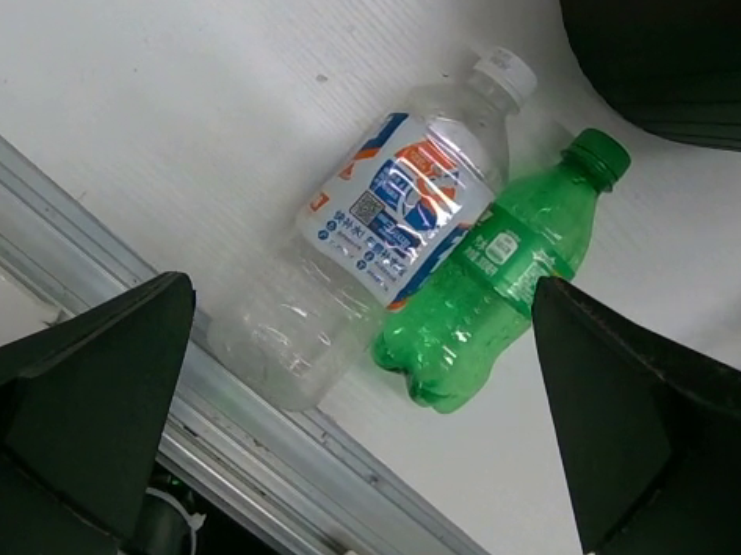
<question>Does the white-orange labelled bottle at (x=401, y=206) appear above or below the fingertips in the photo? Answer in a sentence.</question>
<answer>The white-orange labelled bottle at (x=401, y=206) appears above the fingertips in the photo.</answer>
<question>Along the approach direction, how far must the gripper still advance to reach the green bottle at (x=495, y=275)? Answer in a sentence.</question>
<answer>The green bottle at (x=495, y=275) is 3.1 in ahead.</answer>
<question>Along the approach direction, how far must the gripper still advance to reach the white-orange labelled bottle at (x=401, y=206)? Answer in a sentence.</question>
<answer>The white-orange labelled bottle at (x=401, y=206) is 3.7 in ahead.</answer>
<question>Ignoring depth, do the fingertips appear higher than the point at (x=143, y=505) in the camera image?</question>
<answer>Yes.</answer>
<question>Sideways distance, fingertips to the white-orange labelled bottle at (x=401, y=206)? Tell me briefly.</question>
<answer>Just about 0.5 in right.</answer>
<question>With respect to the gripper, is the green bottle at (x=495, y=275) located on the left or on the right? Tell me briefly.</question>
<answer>Easy: right.</answer>
